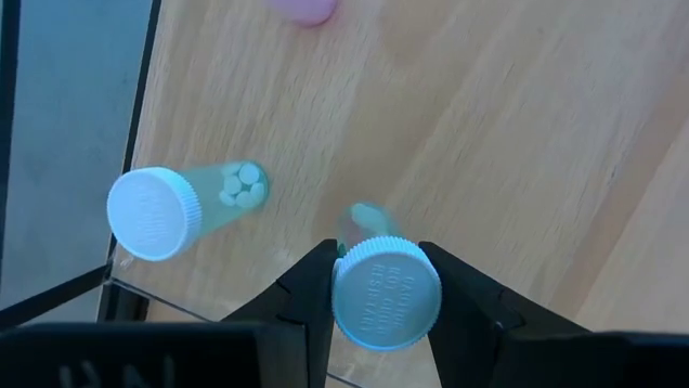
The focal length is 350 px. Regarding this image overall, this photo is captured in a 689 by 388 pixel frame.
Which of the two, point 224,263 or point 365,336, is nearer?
point 365,336

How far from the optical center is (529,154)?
131 mm

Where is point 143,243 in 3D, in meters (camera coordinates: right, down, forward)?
(-0.056, 0.014, 0.098)

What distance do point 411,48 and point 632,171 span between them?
12.5 centimetres

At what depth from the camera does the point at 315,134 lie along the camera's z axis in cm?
14.5

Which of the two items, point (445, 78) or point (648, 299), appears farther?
point (648, 299)

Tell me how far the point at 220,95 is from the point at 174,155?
0.035 metres

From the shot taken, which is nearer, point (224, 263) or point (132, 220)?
point (132, 220)

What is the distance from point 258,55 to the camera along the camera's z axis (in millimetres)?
143

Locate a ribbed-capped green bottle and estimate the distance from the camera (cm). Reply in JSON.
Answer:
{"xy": [384, 291], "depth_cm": 8.2}

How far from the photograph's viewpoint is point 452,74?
131mm

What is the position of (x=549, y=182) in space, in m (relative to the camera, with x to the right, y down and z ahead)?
(0.078, -0.004, 0.131)

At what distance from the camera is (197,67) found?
5.85 inches

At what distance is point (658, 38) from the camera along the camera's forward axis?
0.117 m

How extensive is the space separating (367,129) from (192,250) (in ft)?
0.332

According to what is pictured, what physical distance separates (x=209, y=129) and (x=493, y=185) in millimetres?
121

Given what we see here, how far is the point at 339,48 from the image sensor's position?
0.449 feet

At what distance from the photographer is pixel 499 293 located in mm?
69
